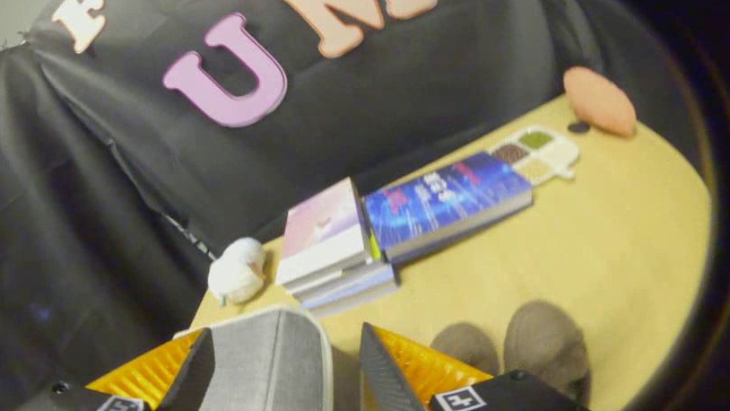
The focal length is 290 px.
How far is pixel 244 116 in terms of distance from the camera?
718mm

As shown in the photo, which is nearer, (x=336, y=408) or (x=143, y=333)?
(x=336, y=408)

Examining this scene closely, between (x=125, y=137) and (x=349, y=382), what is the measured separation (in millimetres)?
973

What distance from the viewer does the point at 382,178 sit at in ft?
2.734

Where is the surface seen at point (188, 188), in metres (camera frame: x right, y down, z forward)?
(-0.541, -0.070, 0.796)

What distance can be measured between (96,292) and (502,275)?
853 millimetres

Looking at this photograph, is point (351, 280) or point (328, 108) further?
point (328, 108)

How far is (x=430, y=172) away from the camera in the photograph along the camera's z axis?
57.2cm

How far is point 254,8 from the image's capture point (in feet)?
1.752

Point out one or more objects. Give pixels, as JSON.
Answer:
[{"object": "table", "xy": [603, 245]}]

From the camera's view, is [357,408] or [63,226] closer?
[357,408]

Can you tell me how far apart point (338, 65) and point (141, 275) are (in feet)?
2.765

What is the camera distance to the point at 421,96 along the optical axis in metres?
0.704

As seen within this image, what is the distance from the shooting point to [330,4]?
21.75 inches

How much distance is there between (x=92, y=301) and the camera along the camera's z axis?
446mm

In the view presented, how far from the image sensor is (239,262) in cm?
56.0

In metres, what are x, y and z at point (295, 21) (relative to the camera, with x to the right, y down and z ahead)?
(-0.130, -0.516, 0.571)

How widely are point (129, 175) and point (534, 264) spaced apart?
104.9 cm
